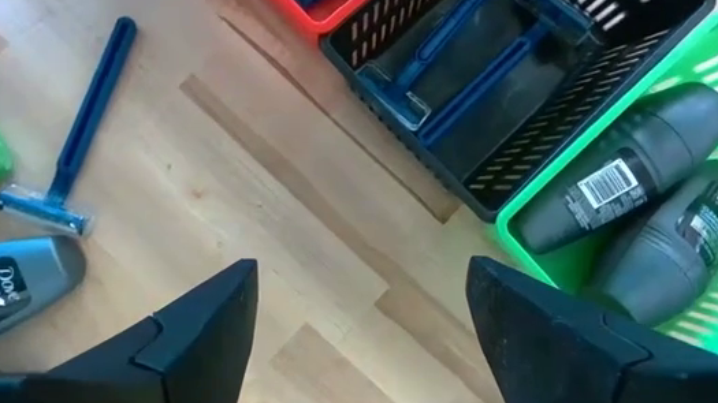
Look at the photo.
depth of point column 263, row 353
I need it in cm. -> 22.8 cm
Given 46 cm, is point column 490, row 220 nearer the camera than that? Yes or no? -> Yes
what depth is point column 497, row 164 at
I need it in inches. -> 9.3 in
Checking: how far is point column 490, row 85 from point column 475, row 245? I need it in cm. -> 8.7 cm
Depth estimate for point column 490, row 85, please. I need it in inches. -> 9.6 in
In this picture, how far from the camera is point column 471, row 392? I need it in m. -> 0.241 m
